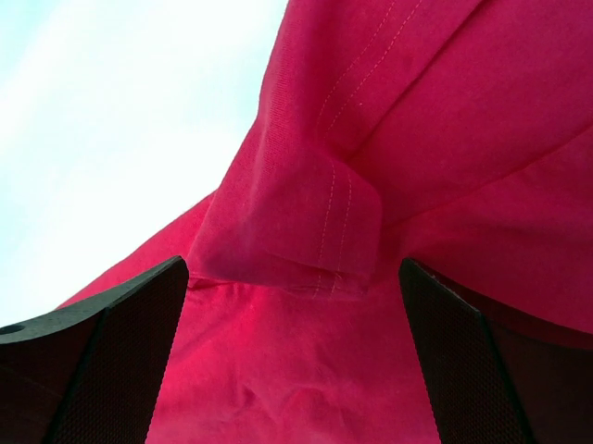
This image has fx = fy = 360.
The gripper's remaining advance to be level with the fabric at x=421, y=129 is 3 cm.
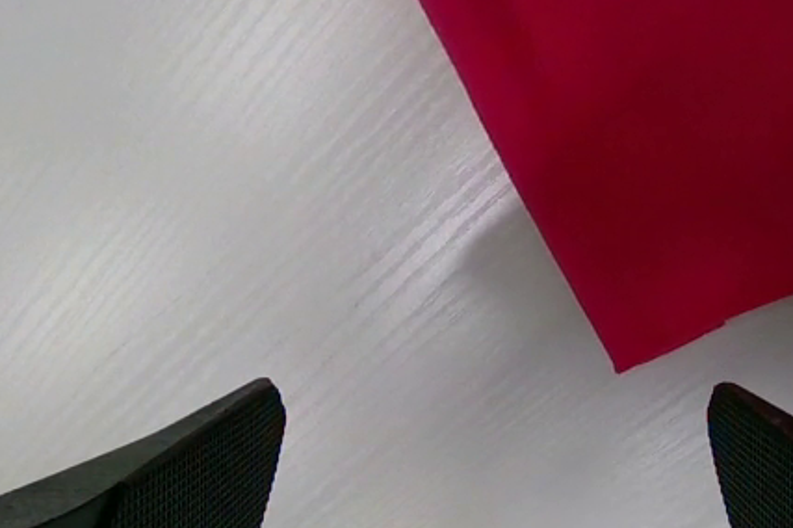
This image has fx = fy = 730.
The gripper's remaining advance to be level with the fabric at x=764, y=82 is 5 cm.
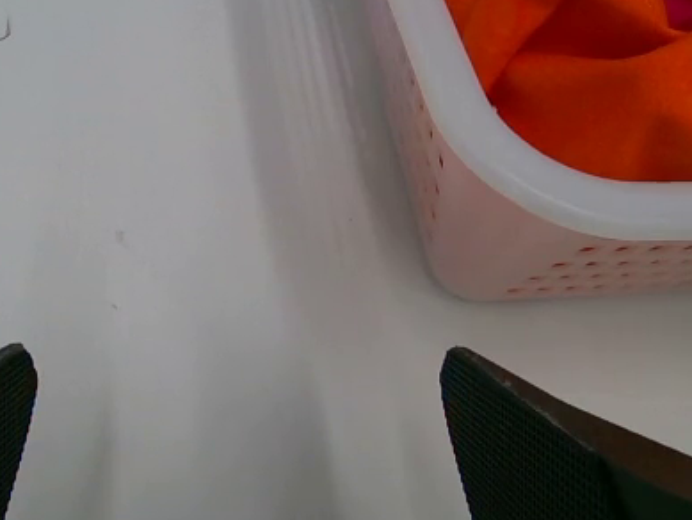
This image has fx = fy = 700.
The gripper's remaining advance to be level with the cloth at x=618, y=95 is 5 cm.
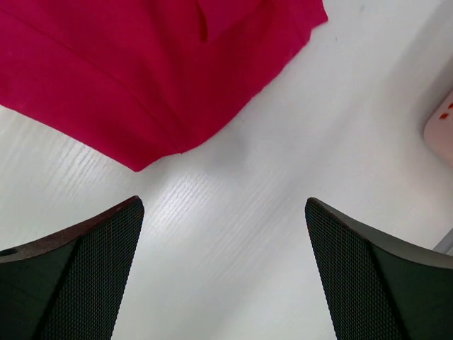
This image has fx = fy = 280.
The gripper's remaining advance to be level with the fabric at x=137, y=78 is 8 cm.
